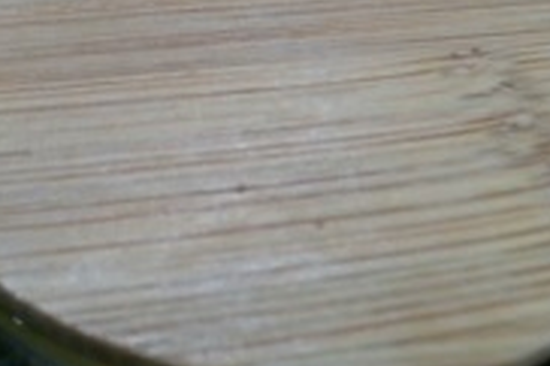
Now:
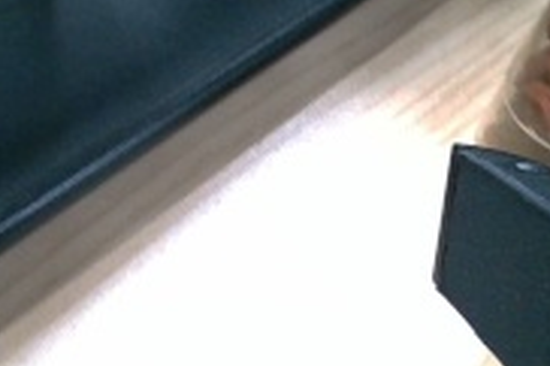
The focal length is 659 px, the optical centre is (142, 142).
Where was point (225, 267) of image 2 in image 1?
out of view
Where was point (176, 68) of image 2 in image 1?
hidden
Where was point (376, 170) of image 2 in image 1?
hidden
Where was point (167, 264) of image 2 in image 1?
out of view
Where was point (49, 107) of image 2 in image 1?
hidden
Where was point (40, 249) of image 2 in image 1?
out of view
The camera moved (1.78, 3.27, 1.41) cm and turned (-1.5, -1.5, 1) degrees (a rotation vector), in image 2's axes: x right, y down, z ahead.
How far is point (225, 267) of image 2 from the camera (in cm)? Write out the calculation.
Match in image 1: out of view, so can't triangulate
Depth ≈ 14.5 cm
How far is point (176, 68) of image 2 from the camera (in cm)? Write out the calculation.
Match in image 1: hidden, so can't triangulate
Depth ≈ 16.9 cm
